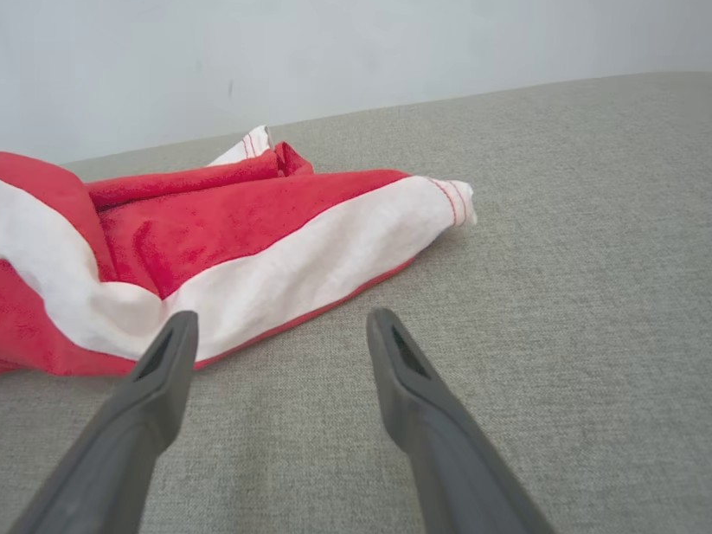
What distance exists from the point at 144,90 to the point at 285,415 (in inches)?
21.95

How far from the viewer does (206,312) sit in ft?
0.522

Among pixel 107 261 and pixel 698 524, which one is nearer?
pixel 698 524

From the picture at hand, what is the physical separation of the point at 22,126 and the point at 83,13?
0.189 m

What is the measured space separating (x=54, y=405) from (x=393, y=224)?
16.7 centimetres

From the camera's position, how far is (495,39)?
55.9 cm

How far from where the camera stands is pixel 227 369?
0.555ft

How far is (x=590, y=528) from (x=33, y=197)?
23.6 centimetres

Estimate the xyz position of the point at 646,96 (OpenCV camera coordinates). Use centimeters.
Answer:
(21.1, -12.4, 34.7)

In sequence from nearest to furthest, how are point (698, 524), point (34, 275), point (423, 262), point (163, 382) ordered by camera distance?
1. point (163, 382)
2. point (698, 524)
3. point (34, 275)
4. point (423, 262)

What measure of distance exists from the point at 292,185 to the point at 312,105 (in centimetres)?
42.5

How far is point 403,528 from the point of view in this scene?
0.405 feet

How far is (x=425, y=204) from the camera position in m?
0.191

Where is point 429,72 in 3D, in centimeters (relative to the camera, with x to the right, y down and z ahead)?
(8.9, -24.3, 57.3)

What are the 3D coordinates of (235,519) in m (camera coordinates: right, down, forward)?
(-0.039, 0.082, 0.126)

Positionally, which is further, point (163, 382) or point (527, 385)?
point (527, 385)

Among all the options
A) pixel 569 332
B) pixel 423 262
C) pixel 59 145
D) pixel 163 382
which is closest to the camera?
pixel 163 382

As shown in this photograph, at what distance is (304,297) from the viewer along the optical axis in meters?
0.179

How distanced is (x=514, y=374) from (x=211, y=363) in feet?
0.380

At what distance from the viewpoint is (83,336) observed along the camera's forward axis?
0.458ft

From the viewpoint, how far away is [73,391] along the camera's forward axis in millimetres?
166

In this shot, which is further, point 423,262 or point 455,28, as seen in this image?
point 455,28

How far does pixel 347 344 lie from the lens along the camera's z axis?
0.174m
